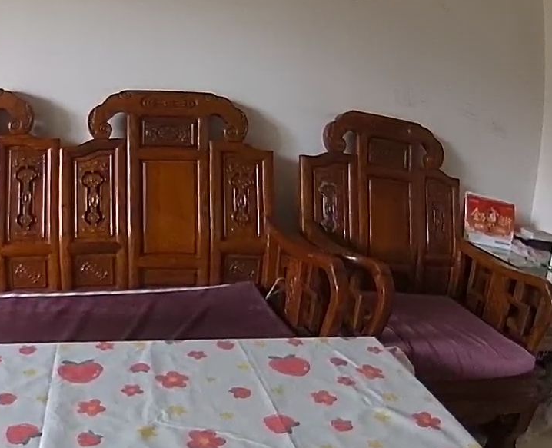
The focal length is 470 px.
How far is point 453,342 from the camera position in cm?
129.5

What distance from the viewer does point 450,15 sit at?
1812 millimetres

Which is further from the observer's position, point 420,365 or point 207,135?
point 207,135

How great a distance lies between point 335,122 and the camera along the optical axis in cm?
170.3

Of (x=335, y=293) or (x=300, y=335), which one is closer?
(x=335, y=293)

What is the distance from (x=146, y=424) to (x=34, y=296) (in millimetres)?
880

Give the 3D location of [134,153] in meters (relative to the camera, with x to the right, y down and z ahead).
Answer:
(-0.445, -0.241, 1.483)

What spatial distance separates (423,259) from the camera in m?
1.800

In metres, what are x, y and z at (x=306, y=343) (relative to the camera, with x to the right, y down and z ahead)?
(0.066, 0.243, 0.963)

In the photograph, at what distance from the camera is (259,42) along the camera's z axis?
1.604 m

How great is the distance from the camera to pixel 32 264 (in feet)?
4.484

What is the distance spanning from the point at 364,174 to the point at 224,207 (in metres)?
0.538

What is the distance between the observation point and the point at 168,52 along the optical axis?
1518 millimetres

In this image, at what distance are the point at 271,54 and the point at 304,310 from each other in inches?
36.03

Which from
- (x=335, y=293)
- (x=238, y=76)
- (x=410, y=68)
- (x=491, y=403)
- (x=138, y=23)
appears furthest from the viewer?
(x=410, y=68)

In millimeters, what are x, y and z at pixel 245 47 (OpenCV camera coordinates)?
(-75, -628, 1594)

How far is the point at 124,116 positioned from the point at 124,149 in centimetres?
11.7

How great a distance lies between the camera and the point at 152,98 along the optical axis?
149.1 centimetres

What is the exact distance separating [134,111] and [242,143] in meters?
0.368

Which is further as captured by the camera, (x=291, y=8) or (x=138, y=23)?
(x=291, y=8)

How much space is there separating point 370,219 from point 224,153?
1.891 ft

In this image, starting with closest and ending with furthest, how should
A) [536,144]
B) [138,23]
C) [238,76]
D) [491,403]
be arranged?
[491,403] < [138,23] < [238,76] < [536,144]

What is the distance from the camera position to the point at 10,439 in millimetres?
519
